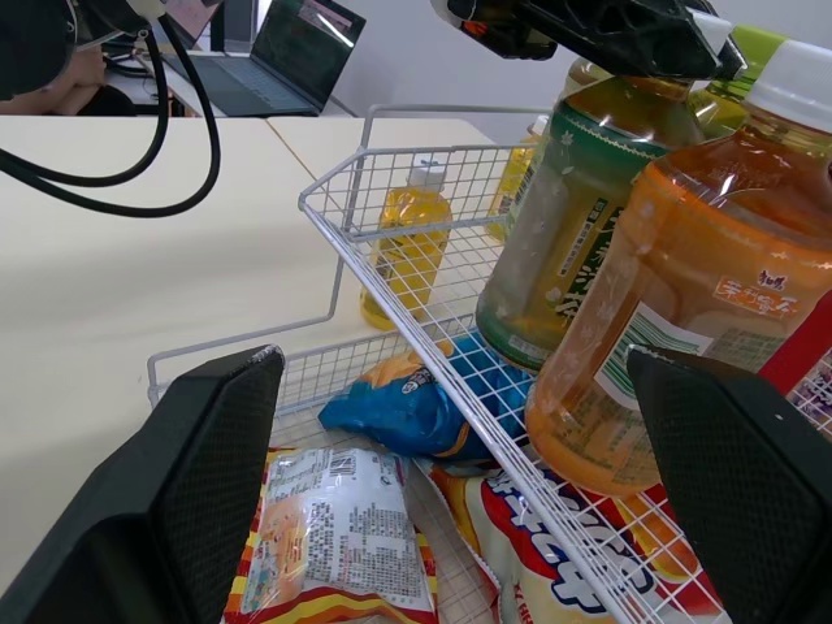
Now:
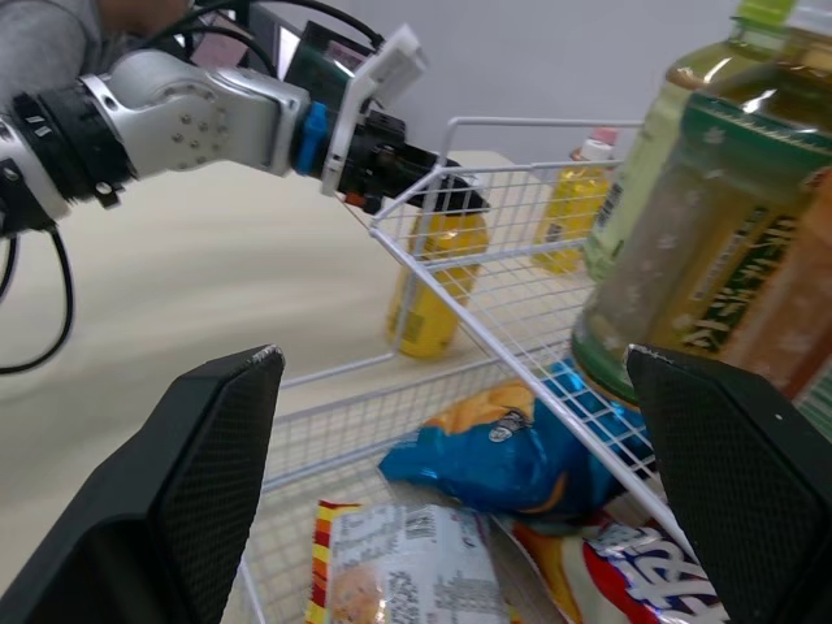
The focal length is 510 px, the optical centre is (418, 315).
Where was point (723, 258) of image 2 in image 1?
[579, 241]
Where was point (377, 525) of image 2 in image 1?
[308, 465]
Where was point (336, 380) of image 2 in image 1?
[284, 338]
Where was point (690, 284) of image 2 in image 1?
[554, 262]
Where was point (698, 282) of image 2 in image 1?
[560, 261]
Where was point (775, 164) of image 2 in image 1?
[612, 166]
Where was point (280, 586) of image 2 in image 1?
hidden
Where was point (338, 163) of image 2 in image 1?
moved
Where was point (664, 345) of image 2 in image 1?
[536, 313]
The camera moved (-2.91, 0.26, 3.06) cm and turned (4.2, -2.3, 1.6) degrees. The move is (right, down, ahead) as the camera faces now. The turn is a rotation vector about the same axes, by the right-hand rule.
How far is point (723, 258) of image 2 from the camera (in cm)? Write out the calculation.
Match in image 1: (579, 241)
Lens distortion: small
Corrected for the turn = (579, 241) rotated by (-4.2, 2.3, -1.6) degrees = (599, 273)
Parallax in x = 599 - 723 = -124 px
Pixels from centre = 599 - 418 = 181 px
Depth = (focal length * move right - pixels from centre * move ahead) / parallax = (510 * (-2.91) - 181 * 3.06) / (-124) = (-1484.1 - 553.86) / (-124) = -2037.96 / (-124) = 16.4 cm
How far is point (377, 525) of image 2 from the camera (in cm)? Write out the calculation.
Match in image 1: (308, 465)
Lens distortion: small
Corrected for the turn = (308, 465) rotated by (-4.2, 2.3, -1.6) degrees = (332, 508)
Parallax in x = 332 - 377 = -45 px
Pixels from centre = 332 - 418 = -86 px
Depth = (focal length * move right - pixels from centre * move ahead) / parallax = (510 * (-2.91) - (-86) * 3.06) / (-45) = (-1484.1 - (-263.16)) / (-45) = -1220.94 / (-45) = 27.1 cm
